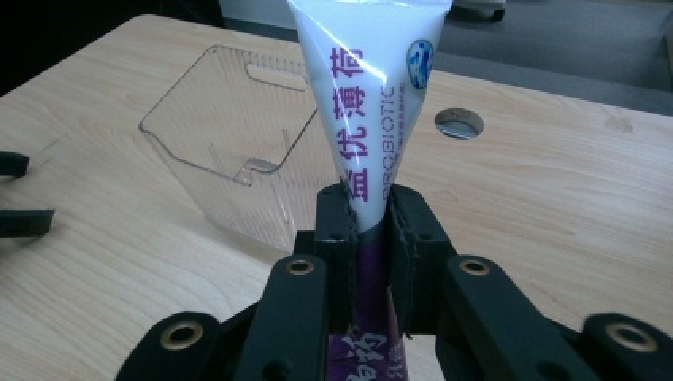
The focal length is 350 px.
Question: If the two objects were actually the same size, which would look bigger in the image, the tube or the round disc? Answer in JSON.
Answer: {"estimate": "the tube"}

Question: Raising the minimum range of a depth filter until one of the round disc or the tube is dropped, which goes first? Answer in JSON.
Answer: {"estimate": "the tube"}

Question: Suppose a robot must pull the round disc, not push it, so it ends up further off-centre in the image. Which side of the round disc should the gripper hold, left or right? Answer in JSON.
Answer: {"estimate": "right"}

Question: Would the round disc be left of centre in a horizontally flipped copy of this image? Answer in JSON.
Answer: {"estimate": "yes"}

